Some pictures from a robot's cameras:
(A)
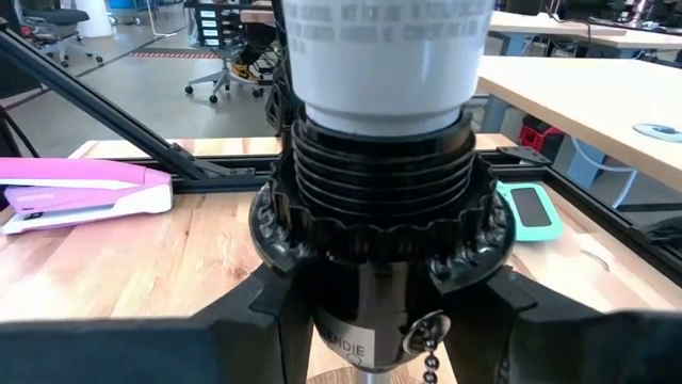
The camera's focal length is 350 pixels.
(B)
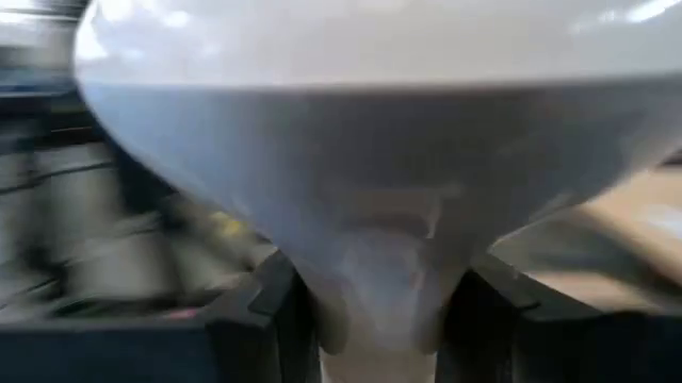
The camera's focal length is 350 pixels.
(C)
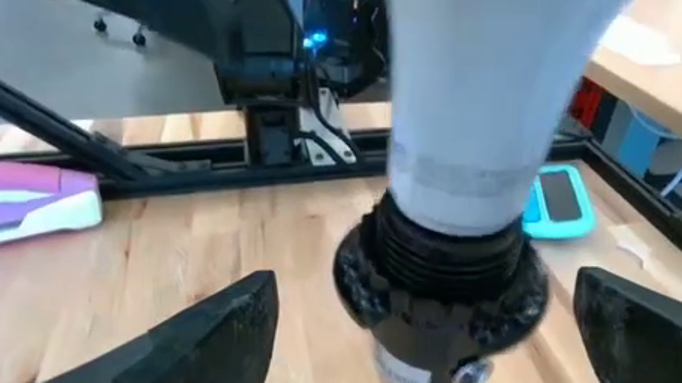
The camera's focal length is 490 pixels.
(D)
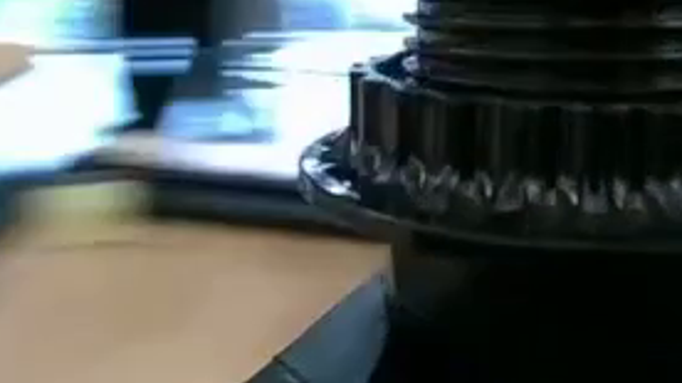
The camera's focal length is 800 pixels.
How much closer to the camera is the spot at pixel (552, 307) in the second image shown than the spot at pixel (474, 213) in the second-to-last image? 0.031 m
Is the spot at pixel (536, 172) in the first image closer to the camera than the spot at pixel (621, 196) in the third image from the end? yep
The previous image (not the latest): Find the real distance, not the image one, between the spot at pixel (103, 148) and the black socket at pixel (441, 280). 0.452 m
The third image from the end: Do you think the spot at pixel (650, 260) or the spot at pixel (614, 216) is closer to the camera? the spot at pixel (650, 260)
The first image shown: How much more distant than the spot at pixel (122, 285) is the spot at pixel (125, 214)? 0.084 m
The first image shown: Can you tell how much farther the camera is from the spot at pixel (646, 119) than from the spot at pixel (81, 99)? 0.197 m
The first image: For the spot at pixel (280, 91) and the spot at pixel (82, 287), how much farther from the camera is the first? 0.110 m
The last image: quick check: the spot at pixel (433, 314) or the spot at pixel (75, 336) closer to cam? the spot at pixel (433, 314)
